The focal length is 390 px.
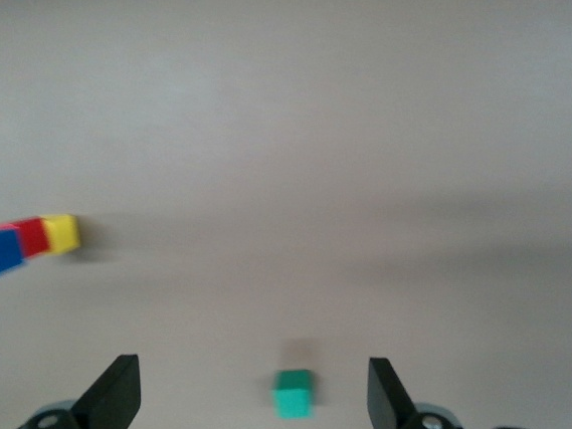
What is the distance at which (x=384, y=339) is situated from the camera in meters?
0.566

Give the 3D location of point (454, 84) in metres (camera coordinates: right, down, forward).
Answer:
(0.211, -0.162, 0.488)

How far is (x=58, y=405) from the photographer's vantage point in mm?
669

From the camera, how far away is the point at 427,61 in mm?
487

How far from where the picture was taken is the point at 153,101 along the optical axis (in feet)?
1.773

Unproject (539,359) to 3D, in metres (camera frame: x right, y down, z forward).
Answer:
(0.359, 0.205, 0.542)

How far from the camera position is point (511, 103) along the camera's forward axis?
1.587 feet

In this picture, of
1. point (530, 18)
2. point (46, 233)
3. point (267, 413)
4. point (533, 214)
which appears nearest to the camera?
point (530, 18)

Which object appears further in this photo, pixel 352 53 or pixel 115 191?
pixel 115 191

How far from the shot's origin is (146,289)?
600 mm

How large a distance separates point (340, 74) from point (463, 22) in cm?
15.7

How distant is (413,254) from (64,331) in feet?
1.868

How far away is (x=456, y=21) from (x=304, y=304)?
1.377ft

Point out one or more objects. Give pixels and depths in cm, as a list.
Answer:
- small green cube [294, 393]: 53.6 cm

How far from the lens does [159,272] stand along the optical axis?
1.939 ft

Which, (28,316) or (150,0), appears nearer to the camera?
(150,0)

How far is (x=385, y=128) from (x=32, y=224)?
19.52 inches

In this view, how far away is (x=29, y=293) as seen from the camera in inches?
24.76
